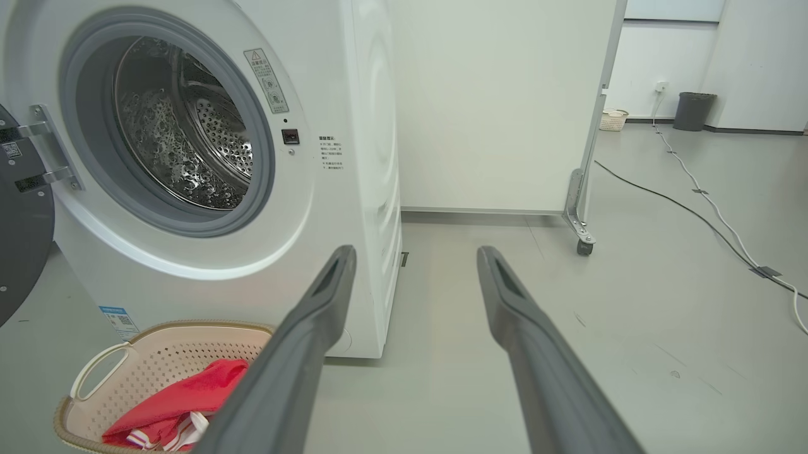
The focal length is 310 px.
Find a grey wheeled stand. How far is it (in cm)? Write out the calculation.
Position in the image: (576, 180)
Opposite edges: (570, 176), (583, 255)
Span in the image = √((583 − 570)² + (255 − 176)²) = 80 px
Real span ≈ 26.3 cm
Depth = focal length × real span / span in the image = 310 × 26.3 / 80 = 101.9 cm
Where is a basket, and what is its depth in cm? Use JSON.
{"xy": [172, 350], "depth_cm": 56.2}
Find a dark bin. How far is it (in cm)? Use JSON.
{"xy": [694, 101], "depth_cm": 235.1}
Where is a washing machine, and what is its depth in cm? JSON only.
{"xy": [197, 112], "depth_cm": 77.8}
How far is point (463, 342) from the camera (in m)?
0.681
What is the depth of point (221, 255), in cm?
53.0
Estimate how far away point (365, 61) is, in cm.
43.6
